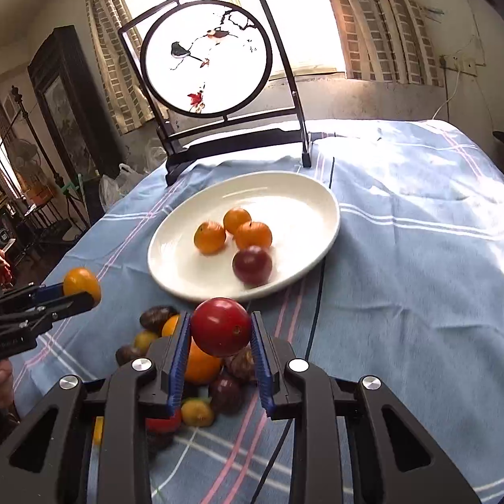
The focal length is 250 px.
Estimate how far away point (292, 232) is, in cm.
30.1
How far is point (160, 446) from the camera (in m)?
0.158
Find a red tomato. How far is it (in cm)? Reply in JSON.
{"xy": [222, 326], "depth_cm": 11.7}
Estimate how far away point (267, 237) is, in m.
0.277
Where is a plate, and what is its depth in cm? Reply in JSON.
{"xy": [303, 192], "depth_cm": 33.3}
